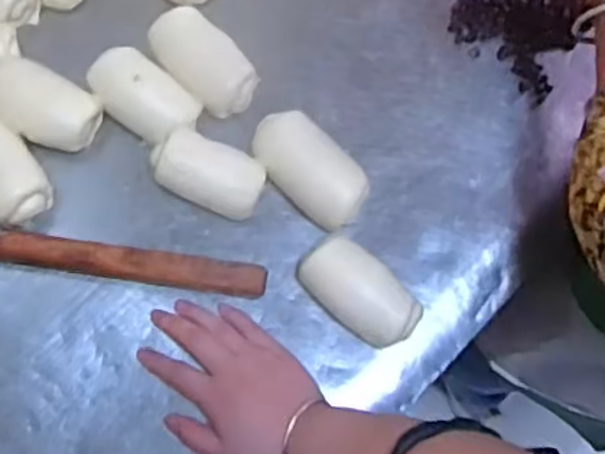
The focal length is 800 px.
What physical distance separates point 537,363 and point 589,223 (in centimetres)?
37.7

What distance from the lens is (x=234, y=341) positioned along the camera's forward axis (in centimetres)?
60.7

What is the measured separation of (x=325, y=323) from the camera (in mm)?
646

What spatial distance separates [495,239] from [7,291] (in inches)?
15.96

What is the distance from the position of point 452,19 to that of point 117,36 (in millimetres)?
300

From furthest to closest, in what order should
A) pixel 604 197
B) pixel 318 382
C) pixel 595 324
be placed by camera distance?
pixel 595 324 → pixel 318 382 → pixel 604 197

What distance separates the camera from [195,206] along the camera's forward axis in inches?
26.31

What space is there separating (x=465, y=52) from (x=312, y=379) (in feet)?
1.063

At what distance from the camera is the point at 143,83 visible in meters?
0.654

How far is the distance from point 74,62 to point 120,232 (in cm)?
15.9

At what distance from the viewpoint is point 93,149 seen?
0.673m

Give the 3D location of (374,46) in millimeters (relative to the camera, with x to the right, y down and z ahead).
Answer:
(63, -159, 732)

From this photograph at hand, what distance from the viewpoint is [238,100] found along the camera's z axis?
2.213 feet

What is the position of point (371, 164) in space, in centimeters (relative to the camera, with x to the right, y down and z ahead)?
(5.8, -5.3, 70.0)

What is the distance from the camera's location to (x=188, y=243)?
660 millimetres

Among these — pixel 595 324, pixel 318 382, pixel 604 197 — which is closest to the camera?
pixel 604 197

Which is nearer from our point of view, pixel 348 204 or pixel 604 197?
pixel 604 197

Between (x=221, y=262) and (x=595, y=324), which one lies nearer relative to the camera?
(x=221, y=262)

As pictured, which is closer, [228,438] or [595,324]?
[228,438]

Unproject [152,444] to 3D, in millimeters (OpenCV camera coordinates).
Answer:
(-116, 168, 605)

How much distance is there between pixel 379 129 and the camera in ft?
2.326

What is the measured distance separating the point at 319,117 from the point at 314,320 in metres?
0.177

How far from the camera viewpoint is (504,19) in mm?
744
